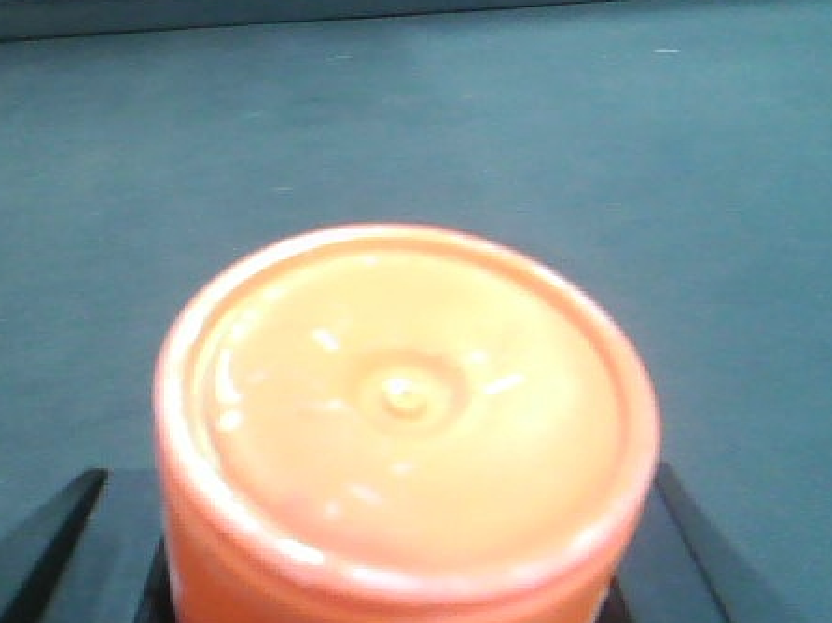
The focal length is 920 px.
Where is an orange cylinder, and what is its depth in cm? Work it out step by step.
Location: (409, 470)
Edges: (163, 487), (650, 487)
Apparent size = 650 − 163 = 487 px
Actual size ≈ 4.5 cm
Depth = focal length × actual size / apparent size = 920 × 4.5 / 487 = 8.5 cm
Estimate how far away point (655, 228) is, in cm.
68.5
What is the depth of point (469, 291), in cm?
10.4
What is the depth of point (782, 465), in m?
0.520
